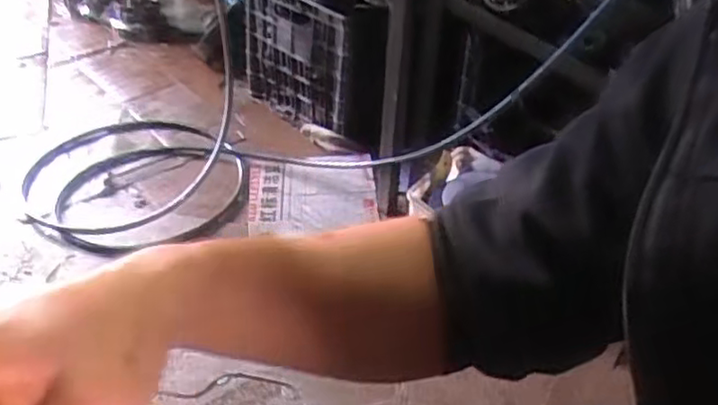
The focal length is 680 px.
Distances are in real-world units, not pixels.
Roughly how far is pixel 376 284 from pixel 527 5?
2.055ft

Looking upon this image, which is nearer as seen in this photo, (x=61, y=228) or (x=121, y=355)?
(x=121, y=355)

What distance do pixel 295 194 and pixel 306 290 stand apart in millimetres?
848

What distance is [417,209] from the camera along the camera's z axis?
44.32 inches

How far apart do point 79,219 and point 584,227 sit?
1.025 m

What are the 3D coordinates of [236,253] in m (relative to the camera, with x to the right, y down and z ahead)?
(-0.061, 0.025, 0.334)

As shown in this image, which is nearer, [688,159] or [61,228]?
[688,159]

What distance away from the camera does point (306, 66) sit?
4.252 feet

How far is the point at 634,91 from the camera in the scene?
1.095ft

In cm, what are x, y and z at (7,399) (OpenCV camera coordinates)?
(-12.5, 7.0, 23.6)

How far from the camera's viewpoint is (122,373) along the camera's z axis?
0.251 m

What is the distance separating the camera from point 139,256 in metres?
0.305

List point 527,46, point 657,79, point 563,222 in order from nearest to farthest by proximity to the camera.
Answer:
point 657,79, point 563,222, point 527,46

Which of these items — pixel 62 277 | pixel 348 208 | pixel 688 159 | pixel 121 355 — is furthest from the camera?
pixel 348 208

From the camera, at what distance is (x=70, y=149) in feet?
4.238

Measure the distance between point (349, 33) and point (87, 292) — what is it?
101.2cm

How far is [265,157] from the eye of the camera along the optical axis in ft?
4.205

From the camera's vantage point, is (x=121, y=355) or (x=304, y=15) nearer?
(x=121, y=355)

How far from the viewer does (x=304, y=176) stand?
1238 millimetres

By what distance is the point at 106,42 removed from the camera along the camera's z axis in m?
1.609

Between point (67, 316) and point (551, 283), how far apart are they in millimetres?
248

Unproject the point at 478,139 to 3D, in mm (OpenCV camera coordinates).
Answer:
(204, -108, 1191)

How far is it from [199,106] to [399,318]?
106.3cm
